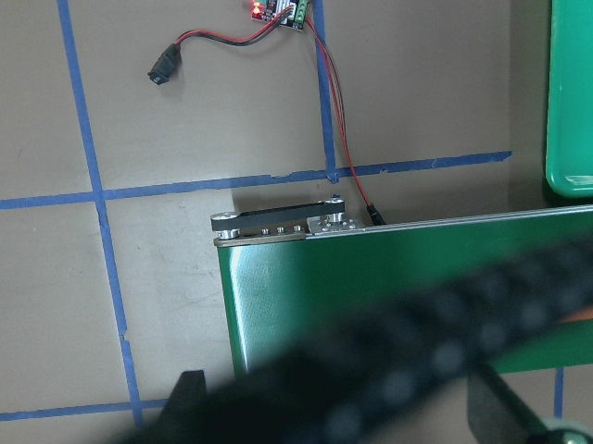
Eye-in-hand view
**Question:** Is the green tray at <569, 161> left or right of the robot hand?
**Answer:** right

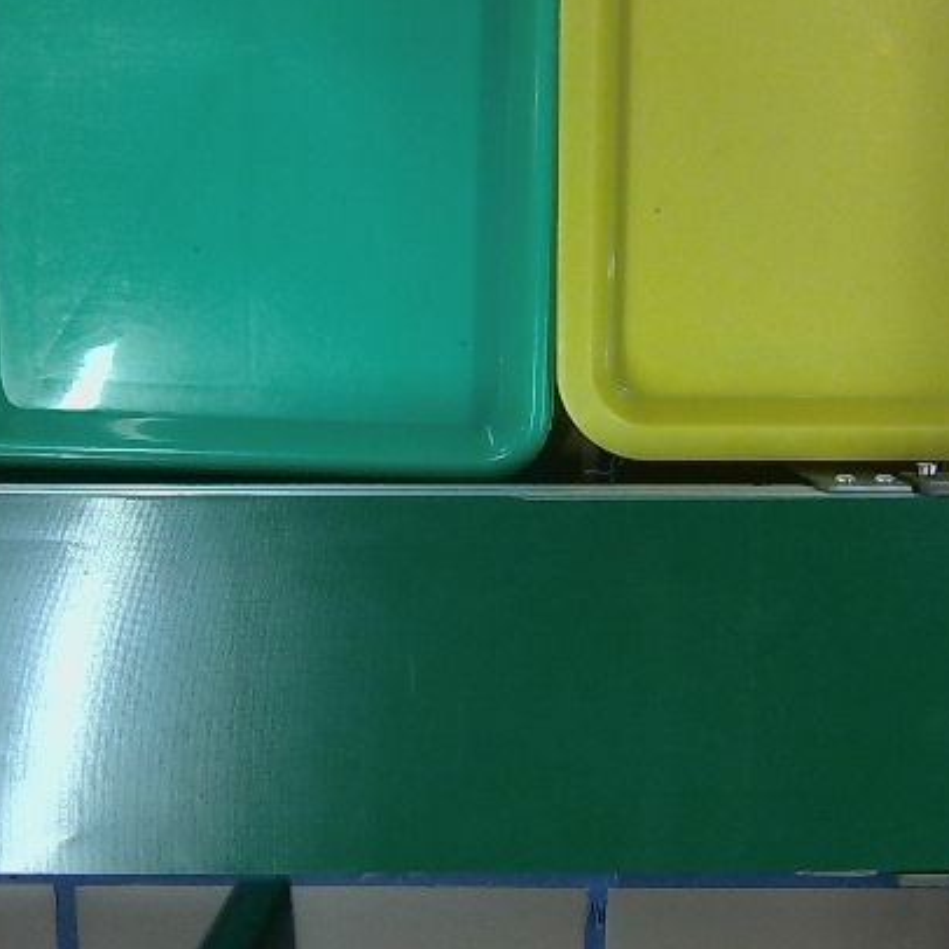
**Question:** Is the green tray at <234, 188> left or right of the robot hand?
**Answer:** left

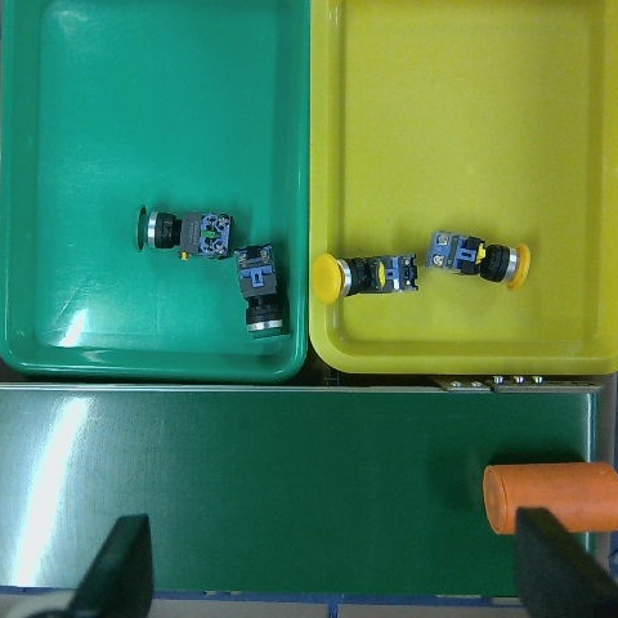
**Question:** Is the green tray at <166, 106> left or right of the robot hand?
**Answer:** left

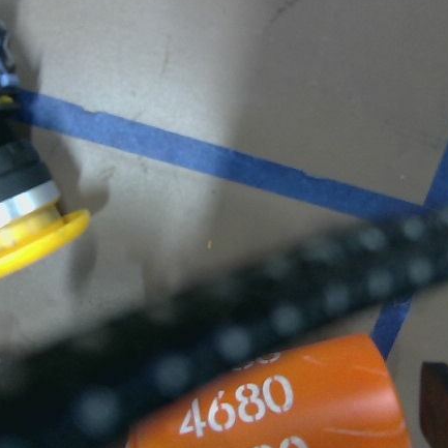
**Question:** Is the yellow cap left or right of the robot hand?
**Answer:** left

